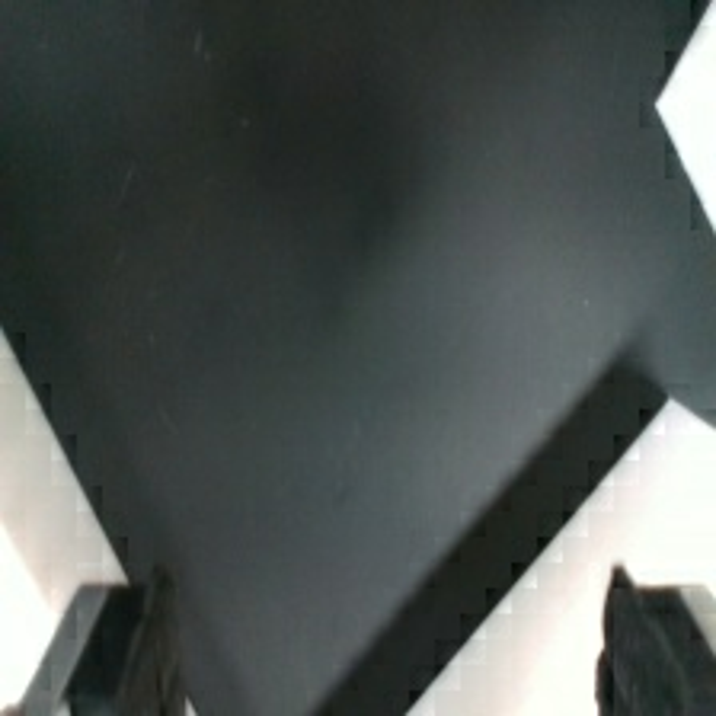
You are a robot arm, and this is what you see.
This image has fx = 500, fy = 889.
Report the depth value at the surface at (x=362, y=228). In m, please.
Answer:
0.142 m
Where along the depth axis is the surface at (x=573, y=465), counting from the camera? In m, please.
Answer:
0.159 m
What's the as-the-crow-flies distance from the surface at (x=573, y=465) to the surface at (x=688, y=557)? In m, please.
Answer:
0.046 m
